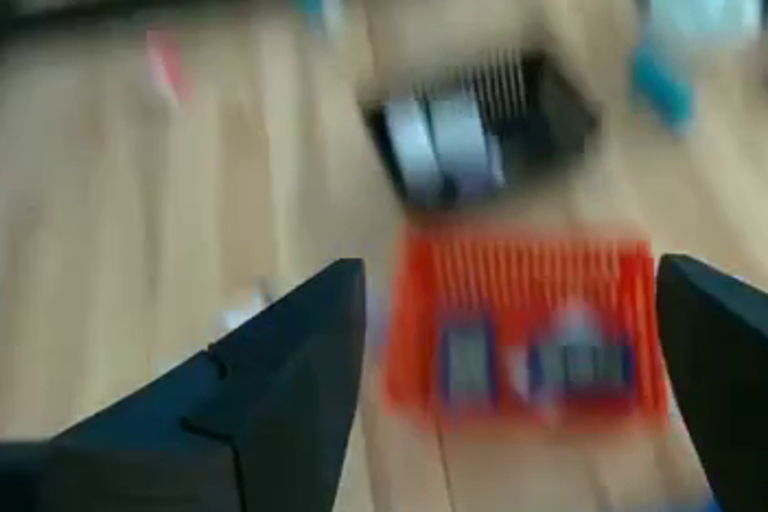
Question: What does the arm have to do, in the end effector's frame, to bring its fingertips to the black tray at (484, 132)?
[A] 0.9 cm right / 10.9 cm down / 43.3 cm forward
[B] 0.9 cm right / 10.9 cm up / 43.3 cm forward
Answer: [A] 0.9 cm right / 10.9 cm down / 43.3 cm forward

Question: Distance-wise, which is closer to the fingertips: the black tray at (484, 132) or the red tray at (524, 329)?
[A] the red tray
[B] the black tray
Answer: [A] the red tray

